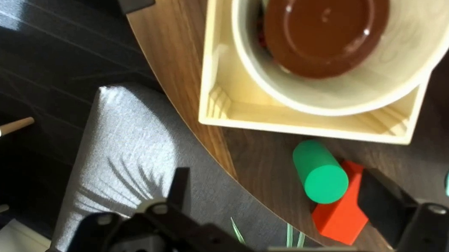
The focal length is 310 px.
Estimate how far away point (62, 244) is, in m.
1.138
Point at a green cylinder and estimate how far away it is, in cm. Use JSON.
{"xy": [322, 174], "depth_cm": 20.5}
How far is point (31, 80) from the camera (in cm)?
136.7
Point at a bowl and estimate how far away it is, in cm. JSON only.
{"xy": [426, 12], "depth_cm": 13.5}
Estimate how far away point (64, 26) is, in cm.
127.2
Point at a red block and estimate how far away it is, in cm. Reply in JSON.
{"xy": [339, 218], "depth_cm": 24.4}
